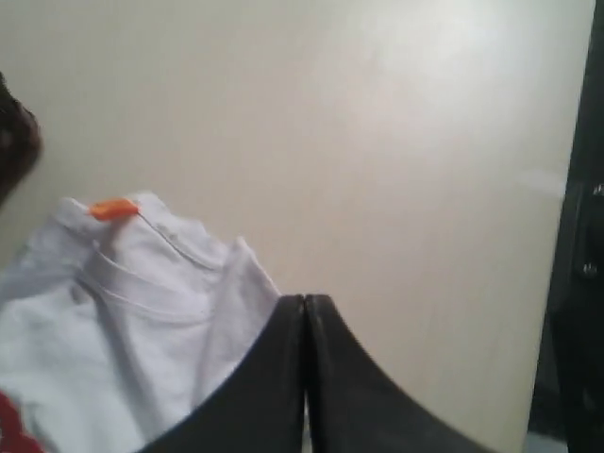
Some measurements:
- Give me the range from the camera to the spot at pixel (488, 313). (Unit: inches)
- approx. 13.7 inches
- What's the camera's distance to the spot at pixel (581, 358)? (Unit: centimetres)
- approx. 34.1 centimetres
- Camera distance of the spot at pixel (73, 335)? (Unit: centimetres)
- approx. 31.5 centimetres
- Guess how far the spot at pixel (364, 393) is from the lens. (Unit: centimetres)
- approx. 7.4 centimetres
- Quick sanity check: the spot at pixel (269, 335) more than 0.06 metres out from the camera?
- yes
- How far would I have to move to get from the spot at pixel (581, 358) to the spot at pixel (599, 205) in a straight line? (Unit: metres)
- approx. 0.128 metres
